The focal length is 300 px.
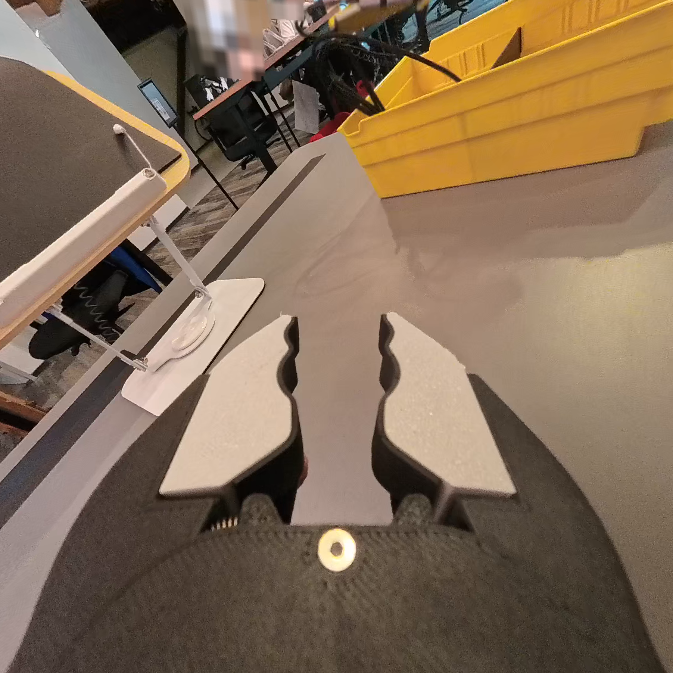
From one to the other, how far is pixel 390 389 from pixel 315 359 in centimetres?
20.5

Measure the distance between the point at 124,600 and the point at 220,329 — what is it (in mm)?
393

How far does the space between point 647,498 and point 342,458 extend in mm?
159

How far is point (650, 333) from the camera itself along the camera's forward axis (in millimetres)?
172

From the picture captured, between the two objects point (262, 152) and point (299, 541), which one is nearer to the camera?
point (299, 541)

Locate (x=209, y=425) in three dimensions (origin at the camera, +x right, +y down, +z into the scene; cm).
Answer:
(-3.2, 2.2, 7.5)

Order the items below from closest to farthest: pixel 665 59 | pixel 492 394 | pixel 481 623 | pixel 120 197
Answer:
pixel 481 623 → pixel 492 394 → pixel 665 59 → pixel 120 197

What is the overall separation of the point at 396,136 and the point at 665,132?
23.5 cm

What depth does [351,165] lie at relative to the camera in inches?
22.44

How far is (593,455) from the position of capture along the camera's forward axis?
151 millimetres

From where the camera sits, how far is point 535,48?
367mm

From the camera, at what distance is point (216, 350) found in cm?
38.2

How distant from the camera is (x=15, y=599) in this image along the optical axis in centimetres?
28.2

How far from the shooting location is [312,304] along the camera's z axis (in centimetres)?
35.3

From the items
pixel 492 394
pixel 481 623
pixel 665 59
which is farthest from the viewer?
pixel 665 59

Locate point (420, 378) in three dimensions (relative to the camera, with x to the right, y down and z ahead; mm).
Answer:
(25, 13, 89)

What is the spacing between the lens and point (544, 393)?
0.589 ft

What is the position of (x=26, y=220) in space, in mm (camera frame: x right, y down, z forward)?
(-298, -111, 295)

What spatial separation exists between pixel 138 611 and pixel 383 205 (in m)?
0.444

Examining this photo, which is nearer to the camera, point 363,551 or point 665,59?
point 363,551

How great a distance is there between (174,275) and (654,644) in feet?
11.443

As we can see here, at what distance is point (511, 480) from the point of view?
0.204ft

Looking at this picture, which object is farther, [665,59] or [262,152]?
[262,152]
